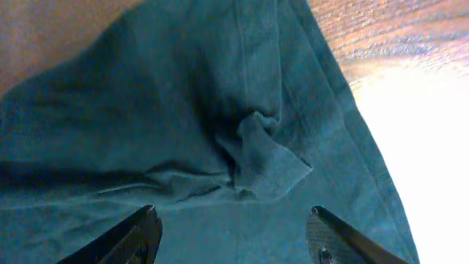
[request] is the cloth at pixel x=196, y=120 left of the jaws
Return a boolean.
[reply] True
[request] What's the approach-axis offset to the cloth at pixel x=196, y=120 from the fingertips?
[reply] The along-axis distance from the fingertips to the cloth at pixel x=196, y=120 works out to 7.9cm.
